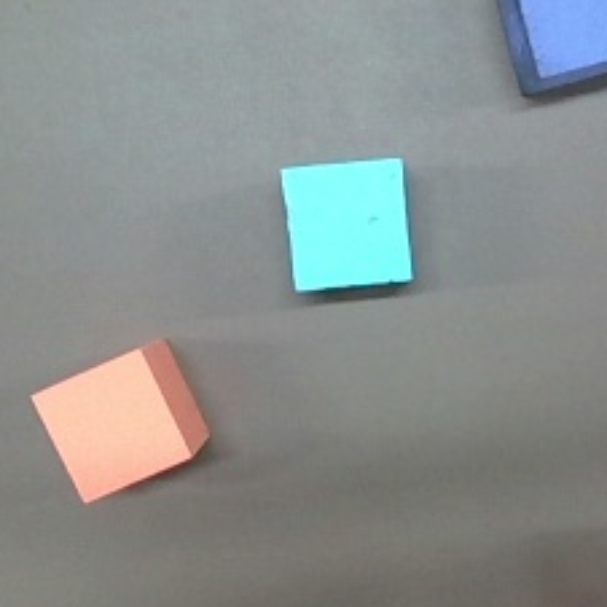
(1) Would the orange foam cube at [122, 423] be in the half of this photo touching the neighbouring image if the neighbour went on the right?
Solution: no
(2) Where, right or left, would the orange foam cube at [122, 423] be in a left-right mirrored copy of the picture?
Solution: right
